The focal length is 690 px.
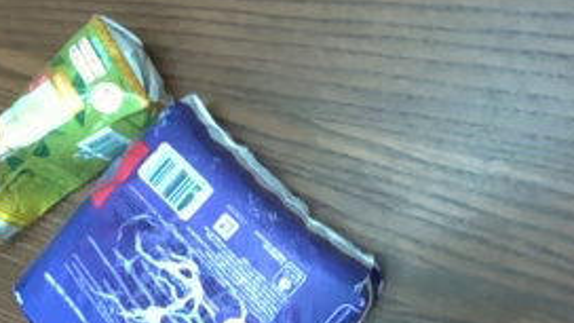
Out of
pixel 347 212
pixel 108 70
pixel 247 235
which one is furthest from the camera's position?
pixel 347 212

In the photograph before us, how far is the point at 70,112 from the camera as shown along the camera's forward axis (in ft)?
1.022

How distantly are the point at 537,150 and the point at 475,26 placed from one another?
6.3 centimetres

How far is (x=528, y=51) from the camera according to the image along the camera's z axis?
31.7 centimetres

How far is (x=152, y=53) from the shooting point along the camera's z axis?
364 mm

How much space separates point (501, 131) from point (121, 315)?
0.619 ft

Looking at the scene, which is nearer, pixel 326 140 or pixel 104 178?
pixel 104 178

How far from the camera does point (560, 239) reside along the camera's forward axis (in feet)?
1.014

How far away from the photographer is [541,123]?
314 millimetres

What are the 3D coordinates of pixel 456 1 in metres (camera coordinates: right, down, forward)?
(0.079, -0.075, 0.326)

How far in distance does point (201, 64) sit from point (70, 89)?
0.074 metres

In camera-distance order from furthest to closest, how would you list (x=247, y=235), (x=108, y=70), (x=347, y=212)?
(x=347, y=212), (x=108, y=70), (x=247, y=235)

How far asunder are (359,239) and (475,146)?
69mm

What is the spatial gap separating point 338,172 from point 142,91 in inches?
3.99

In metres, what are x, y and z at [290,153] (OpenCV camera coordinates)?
(0.001, -0.004, 0.342)

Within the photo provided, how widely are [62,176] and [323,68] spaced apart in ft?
0.471

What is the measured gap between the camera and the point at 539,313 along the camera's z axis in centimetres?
30.9

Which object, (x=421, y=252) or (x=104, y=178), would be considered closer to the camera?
(x=104, y=178)

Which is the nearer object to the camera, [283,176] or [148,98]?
[148,98]

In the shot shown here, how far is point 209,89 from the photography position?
0.354 metres

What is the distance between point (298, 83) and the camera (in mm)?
343

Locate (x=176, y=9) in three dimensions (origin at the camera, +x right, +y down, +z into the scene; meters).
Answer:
(-0.059, -0.081, 0.362)

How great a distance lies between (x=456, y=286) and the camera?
0.319 m
